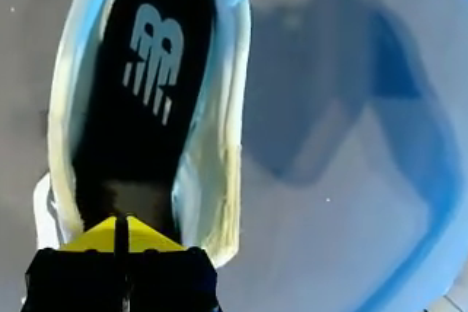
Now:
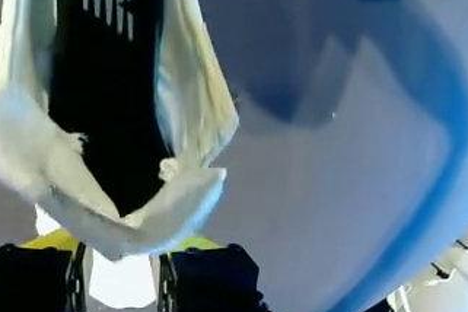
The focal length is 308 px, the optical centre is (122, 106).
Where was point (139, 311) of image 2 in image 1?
out of view
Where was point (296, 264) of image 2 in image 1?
out of view
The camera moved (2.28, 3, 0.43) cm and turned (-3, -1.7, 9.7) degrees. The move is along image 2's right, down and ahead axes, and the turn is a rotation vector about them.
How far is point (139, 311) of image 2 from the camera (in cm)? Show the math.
Same point in image 1: out of view, so can't triangulate
Depth ~ 26.3 cm
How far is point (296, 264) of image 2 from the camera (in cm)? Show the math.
Same point in image 1: out of view, so can't triangulate
Depth ~ 26.1 cm
